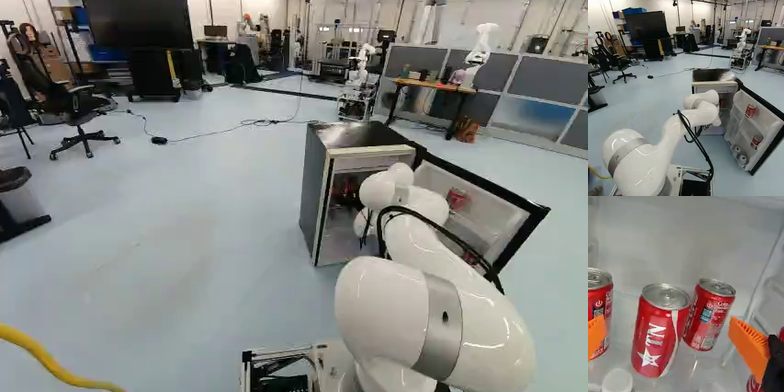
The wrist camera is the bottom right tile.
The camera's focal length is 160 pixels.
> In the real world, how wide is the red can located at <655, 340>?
5.2 cm
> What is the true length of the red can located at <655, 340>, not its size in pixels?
11.3 cm
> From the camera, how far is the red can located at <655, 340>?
16.3 cm
